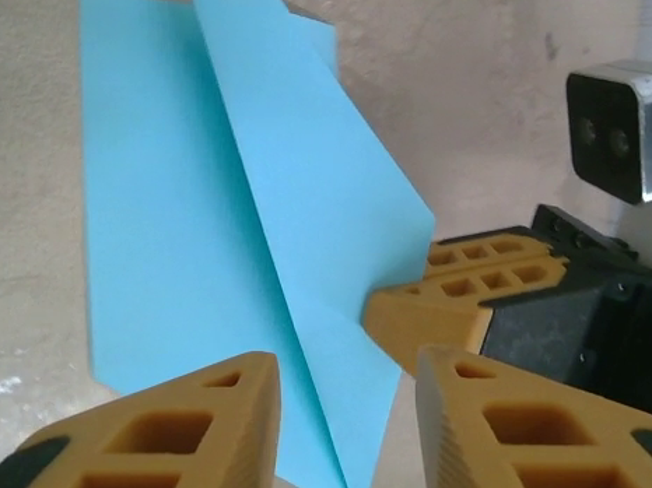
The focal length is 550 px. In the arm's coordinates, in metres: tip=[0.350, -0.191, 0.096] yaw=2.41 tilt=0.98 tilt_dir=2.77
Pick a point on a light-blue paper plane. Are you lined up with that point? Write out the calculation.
Light-blue paper plane: at (214, 216)
Going straight down, the gripper lands at: (92, 274)
Gap right in the picture: about 0.039 m
Gap up in the picture: about 0.008 m
Picture right, in the arm's axes = (cos(yaw), sin(yaw)) = (cos(2.41), sin(2.41)) = (-0.744, 0.668)
Picture up, in the arm's axes = (-sin(yaw), cos(yaw)) = (-0.668, -0.744)
Move = gap right * picture right + gap up * picture up = 0.039 * (-0.744, 0.668) + 0.008 * (-0.668, -0.744) = (-0.034, 0.020) m
Target = tip + move = (0.350, -0.191) + (-0.034, 0.020) = (0.316, -0.171) m
Length of the move = sqrt((-0.034)^2 + 0.020^2) = 0.039 m
Lined up (within 0.02 m)? 0.039 >= 0.02, so no
